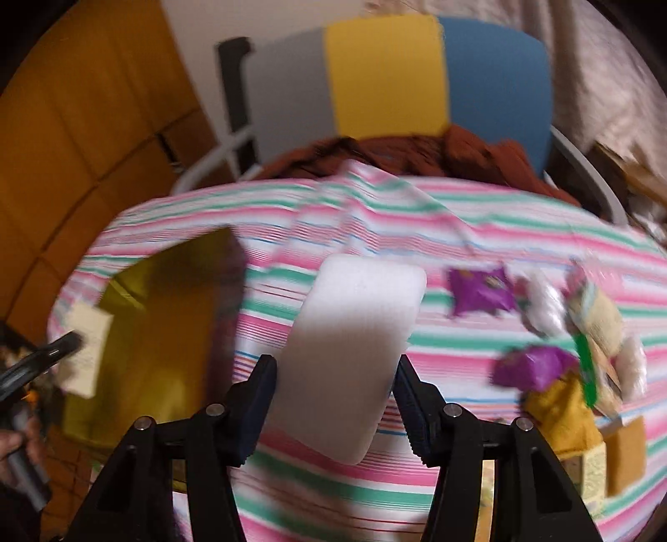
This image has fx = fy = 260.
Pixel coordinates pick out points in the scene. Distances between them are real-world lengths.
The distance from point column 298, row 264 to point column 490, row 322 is 8in.
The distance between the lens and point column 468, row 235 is 10in.
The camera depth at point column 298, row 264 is 11in.
